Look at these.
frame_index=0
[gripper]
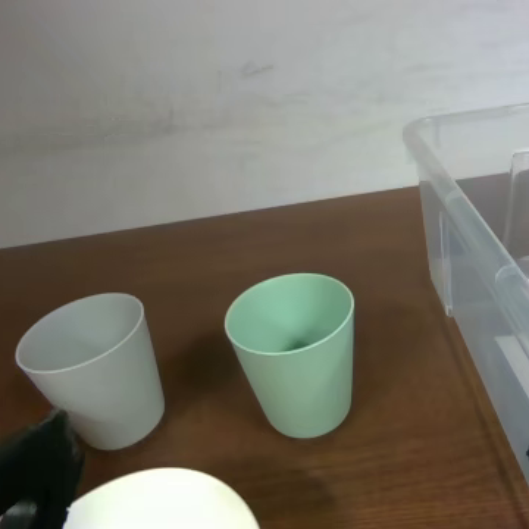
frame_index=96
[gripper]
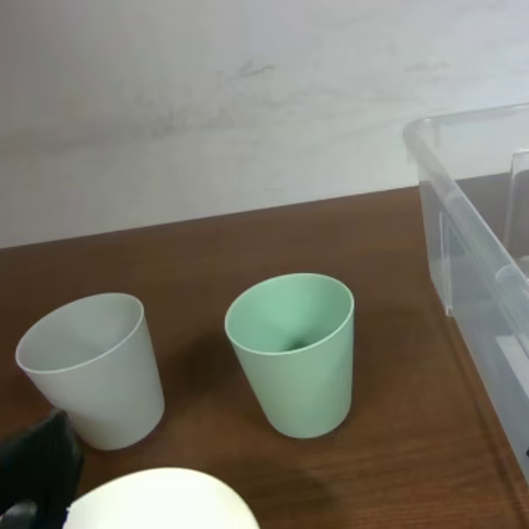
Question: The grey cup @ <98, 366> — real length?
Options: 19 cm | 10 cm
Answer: 10 cm

